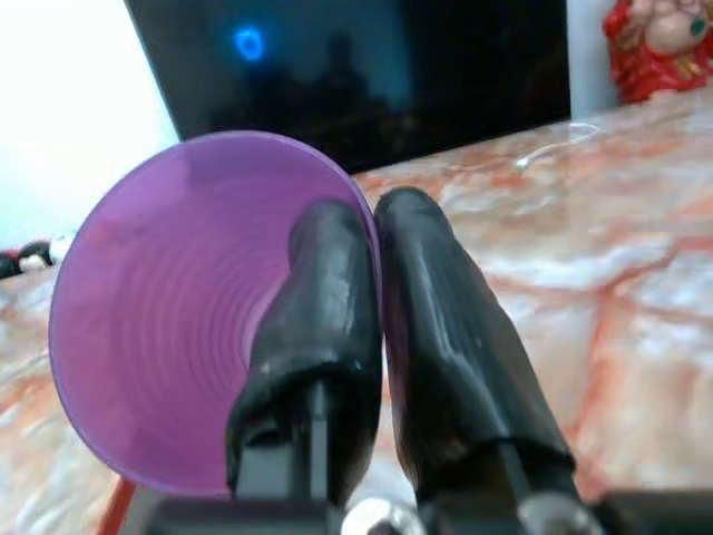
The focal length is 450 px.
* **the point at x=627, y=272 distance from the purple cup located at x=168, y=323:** 34.7 centimeters.
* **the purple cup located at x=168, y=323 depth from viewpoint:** 12.1 centimeters.
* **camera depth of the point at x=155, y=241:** 11.7 centimeters.
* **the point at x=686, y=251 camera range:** 35.4 centimeters.
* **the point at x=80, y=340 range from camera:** 9.9 centimeters.
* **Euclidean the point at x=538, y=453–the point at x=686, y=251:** 37.5 centimeters.
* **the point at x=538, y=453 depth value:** 6.3 centimeters.
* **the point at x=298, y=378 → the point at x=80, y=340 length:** 6.0 centimeters.
